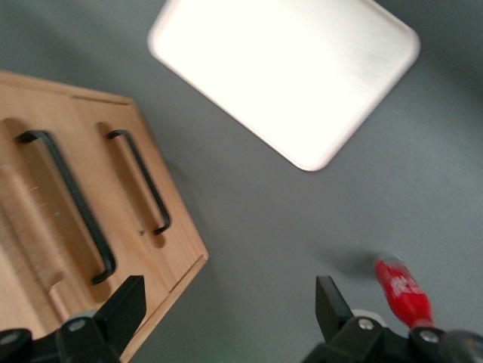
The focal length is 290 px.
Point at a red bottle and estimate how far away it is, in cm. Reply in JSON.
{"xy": [410, 304], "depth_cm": 38.7}
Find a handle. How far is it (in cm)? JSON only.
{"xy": [31, 135], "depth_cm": 29.0}
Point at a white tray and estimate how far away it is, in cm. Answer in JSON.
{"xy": [299, 69], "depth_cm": 48.6}
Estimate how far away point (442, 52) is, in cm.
43.9
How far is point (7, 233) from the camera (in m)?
0.252
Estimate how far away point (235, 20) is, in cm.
49.3
